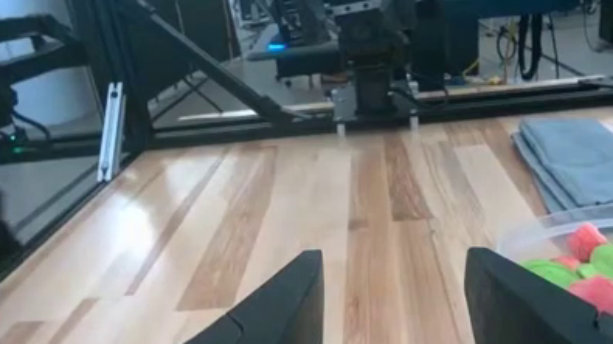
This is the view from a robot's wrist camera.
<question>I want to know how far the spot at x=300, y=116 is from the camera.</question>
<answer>Close to 76.2 cm.</answer>
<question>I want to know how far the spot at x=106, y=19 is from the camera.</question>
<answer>Close to 72.3 cm.</answer>
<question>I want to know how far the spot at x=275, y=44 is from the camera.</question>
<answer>Close to 115.2 cm.</answer>
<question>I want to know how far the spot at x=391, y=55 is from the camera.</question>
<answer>Close to 70.8 cm.</answer>
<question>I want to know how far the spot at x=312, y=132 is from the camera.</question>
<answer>Close to 76.0 cm.</answer>
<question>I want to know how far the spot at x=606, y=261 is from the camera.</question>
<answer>Close to 30.2 cm.</answer>
